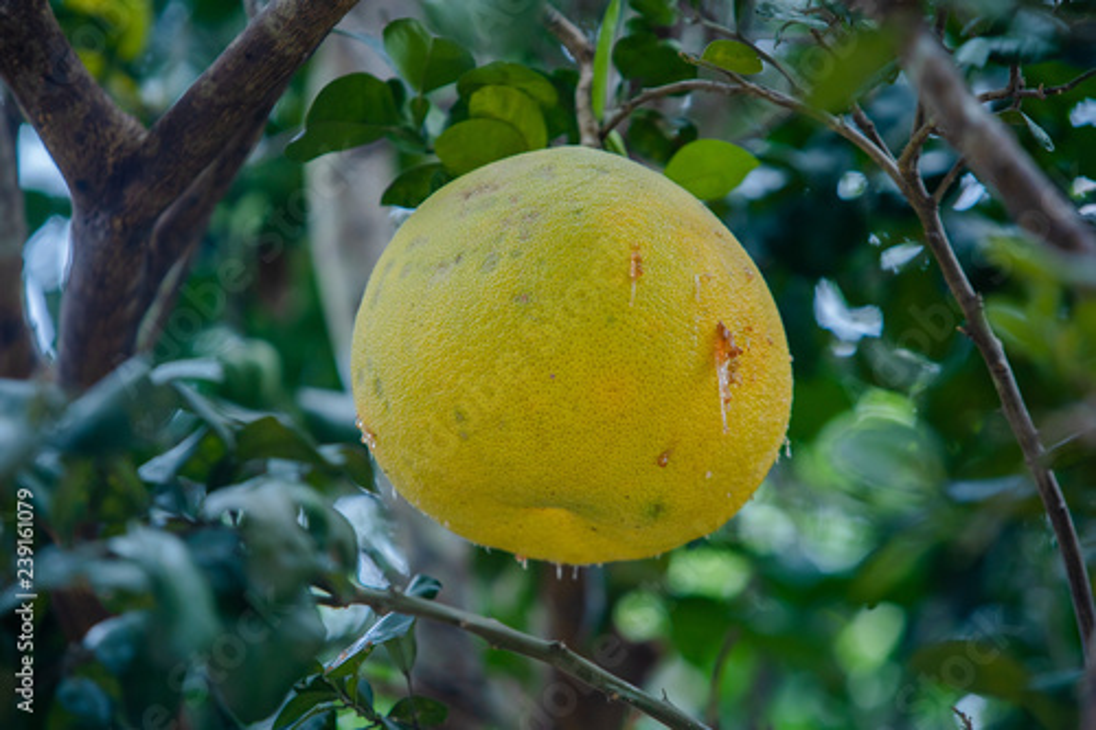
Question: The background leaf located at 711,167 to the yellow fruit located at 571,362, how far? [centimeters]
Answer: Approximately 16.3 cm.

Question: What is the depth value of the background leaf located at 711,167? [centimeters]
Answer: I'd estimate 67.8 cm.

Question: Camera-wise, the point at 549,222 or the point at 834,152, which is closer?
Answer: Pretty sure it's the point at 549,222.

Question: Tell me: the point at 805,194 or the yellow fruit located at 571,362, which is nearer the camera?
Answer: The yellow fruit located at 571,362, it seems.

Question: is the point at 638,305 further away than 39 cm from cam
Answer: Yes

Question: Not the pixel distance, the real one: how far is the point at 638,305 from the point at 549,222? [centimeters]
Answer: Estimated: 4.7 cm.

